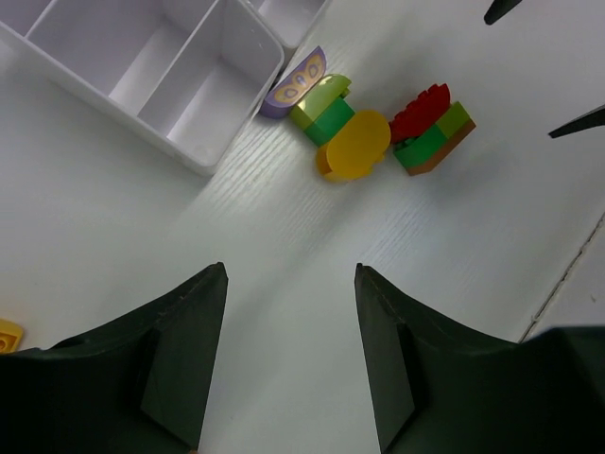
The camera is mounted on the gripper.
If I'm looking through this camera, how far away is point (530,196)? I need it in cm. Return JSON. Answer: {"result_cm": 38}
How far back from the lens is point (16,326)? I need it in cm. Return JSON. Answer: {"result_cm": 26}
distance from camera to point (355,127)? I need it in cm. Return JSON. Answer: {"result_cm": 30}
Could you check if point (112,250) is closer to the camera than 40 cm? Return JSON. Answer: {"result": true}
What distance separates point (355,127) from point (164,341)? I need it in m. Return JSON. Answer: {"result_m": 0.25}
